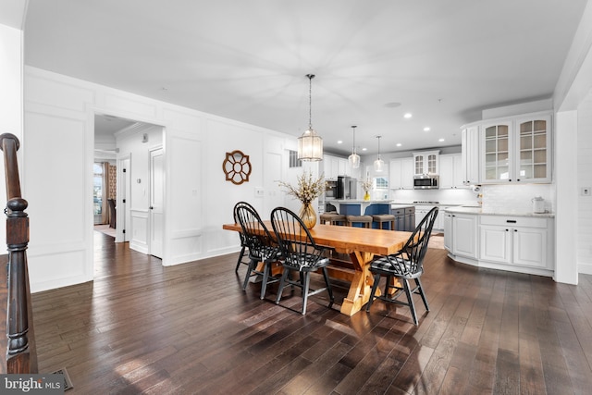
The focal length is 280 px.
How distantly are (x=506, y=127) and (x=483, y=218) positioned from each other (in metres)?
1.47

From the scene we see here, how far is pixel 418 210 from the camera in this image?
8422 mm

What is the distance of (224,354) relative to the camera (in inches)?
79.7

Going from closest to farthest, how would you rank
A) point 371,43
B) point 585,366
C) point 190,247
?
point 585,366 → point 371,43 → point 190,247

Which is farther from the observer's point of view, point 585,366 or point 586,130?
point 586,130

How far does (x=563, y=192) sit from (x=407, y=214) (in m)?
3.97

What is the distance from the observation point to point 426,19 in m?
2.29

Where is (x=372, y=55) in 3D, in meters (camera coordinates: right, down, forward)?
(0.77, -1.44, 2.87)

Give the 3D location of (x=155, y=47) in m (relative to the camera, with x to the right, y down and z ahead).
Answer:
(-1.37, -1.47, 2.77)

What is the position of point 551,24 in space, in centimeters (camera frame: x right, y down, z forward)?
(211, -143, 234)

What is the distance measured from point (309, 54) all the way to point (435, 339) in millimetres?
2812

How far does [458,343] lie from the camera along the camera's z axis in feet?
7.07

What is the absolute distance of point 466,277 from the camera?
3.81 metres

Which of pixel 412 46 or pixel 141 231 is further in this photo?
pixel 141 231

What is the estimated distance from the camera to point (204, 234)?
4953 mm

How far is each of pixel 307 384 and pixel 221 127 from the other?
4483 mm

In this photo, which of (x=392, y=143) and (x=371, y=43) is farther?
(x=392, y=143)

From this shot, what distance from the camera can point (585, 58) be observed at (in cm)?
223

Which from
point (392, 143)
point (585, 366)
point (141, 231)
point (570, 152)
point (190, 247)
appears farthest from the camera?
point (392, 143)

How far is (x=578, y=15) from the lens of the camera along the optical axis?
221 cm

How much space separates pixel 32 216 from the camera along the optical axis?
10.6ft

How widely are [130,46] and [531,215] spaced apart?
5316 millimetres

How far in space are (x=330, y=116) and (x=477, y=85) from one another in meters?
2.24
